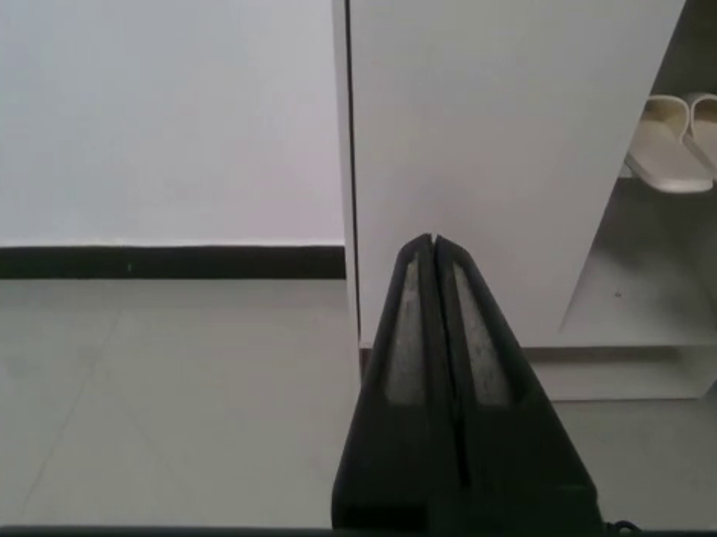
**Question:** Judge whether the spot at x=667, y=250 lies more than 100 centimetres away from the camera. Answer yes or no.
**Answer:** No.

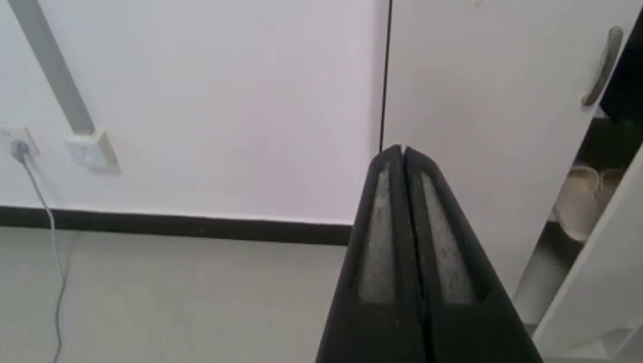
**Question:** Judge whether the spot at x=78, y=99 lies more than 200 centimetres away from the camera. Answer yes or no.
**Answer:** No.

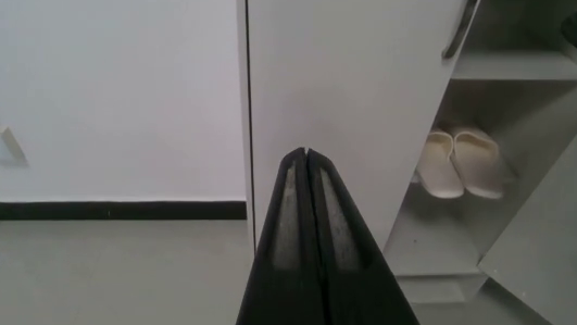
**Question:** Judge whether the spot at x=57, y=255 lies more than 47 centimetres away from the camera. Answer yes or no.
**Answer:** Yes.

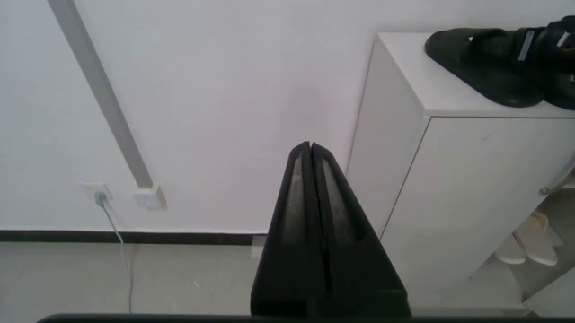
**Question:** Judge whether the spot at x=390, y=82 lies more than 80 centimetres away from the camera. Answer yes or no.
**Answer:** No.

